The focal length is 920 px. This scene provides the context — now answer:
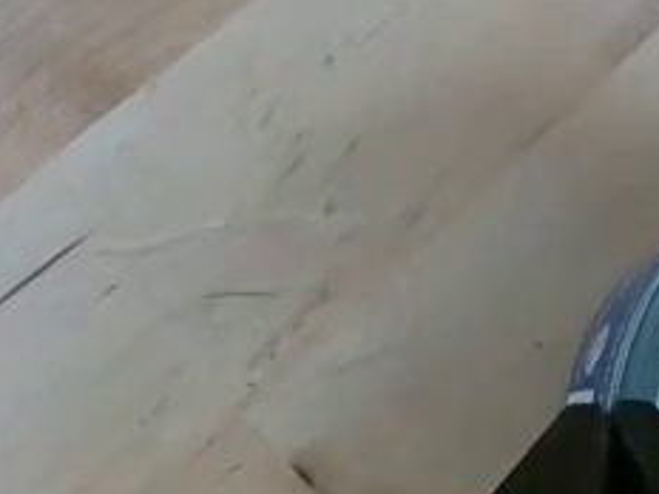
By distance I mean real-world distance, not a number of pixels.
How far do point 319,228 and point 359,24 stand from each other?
33mm

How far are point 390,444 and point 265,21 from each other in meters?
0.067

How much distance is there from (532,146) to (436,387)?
0.041 meters

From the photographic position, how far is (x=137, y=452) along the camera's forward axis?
0.450ft

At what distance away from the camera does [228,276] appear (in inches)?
5.57

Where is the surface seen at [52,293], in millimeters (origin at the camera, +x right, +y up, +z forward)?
(-38, -7, 142)

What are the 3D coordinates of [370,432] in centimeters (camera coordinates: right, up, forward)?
(0.6, -2.7, 13.6)

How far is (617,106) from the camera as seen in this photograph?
144 mm

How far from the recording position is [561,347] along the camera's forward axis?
0.137 metres

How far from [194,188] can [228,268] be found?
13 millimetres

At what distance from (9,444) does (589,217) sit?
8.9 cm

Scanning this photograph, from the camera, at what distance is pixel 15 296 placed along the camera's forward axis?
0.142m

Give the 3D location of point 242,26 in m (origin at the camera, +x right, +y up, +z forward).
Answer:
(-0.012, 0.033, 0.149)

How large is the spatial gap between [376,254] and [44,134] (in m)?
0.051

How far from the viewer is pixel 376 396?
5.39 inches

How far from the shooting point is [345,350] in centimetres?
13.8

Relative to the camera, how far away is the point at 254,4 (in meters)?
0.150

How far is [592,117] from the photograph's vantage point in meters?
0.144
